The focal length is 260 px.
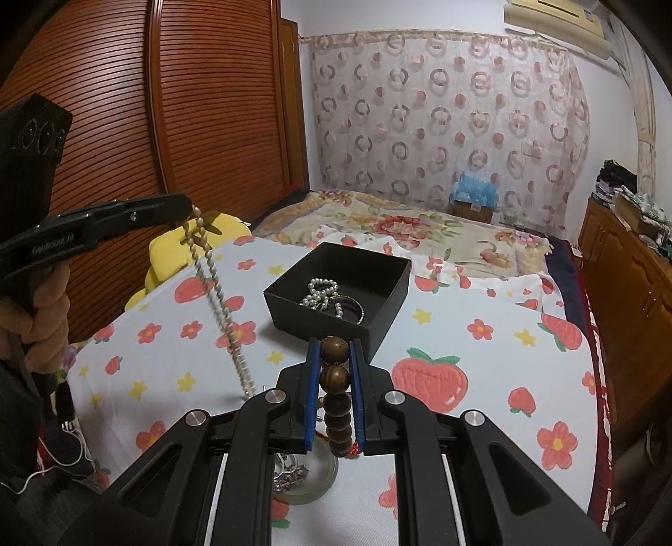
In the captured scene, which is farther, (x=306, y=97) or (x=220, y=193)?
(x=306, y=97)

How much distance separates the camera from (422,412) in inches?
2.75

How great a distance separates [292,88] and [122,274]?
76.71 inches

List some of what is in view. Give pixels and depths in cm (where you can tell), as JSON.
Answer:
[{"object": "pale pearl strand", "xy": [219, 303]}, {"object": "brown wooden bead bracelet", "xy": [336, 403]}, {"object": "worktop", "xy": [482, 303], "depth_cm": 31.3}, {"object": "pale green bangle", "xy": [325, 479]}, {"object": "white pearl string", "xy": [321, 290]}, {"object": "black box", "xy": [390, 294]}]

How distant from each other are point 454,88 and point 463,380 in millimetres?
2048

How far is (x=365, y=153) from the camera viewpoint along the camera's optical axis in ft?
6.587

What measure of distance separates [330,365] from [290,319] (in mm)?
175

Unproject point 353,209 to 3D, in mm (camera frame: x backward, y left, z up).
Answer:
(-1349, -97, 397)

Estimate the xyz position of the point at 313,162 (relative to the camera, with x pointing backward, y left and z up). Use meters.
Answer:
(-2.299, 0.203, 1.166)

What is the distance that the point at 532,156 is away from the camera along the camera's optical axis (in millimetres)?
1308

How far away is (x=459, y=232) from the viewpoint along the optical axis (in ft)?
3.655

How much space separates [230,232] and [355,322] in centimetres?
61.9

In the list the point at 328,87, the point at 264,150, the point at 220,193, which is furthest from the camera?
the point at 328,87

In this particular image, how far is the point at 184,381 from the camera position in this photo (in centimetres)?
24.4

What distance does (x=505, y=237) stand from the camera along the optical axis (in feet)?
3.454

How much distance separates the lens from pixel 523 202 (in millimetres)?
1525

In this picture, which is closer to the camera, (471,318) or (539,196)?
(471,318)

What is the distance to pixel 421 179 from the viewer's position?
1.907 metres
